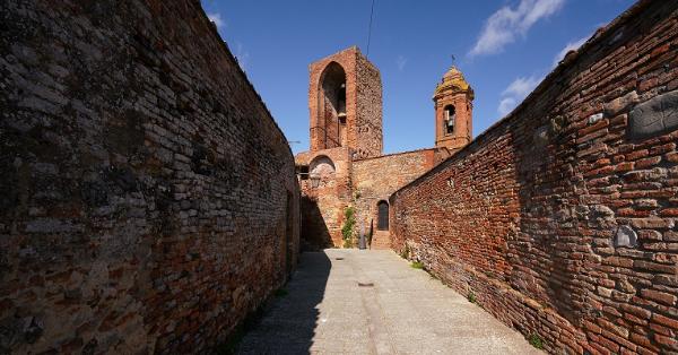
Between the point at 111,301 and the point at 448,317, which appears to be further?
the point at 448,317

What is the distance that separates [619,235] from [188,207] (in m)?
4.22

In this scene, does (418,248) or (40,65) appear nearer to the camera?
(40,65)

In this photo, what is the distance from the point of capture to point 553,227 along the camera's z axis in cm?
427

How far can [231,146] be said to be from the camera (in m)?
5.02

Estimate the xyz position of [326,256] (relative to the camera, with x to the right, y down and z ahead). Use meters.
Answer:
(-0.60, 3.63, 16.27)

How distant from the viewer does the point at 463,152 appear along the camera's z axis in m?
7.66

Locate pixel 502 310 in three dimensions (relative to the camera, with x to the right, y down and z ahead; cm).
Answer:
(261, 212, 562)

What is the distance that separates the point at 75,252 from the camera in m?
2.28

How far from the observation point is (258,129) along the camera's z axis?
6480 mm

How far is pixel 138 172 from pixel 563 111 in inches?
177

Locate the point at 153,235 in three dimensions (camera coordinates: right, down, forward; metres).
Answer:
(-1.65, 0.52, 3.12)

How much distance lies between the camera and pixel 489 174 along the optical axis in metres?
6.34

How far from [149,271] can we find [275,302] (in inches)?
173

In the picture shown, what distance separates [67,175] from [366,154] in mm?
22187

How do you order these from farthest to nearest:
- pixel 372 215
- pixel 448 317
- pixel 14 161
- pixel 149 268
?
pixel 372 215
pixel 448 317
pixel 149 268
pixel 14 161

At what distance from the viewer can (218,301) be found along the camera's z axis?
4.49 metres

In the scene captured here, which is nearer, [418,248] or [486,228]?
[486,228]

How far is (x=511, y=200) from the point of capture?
18.0 ft

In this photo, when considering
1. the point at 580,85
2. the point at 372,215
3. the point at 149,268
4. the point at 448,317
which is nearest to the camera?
the point at 149,268

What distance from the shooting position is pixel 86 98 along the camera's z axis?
2.37 m

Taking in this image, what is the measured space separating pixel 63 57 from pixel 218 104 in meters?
2.39

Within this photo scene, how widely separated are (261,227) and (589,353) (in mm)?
5151
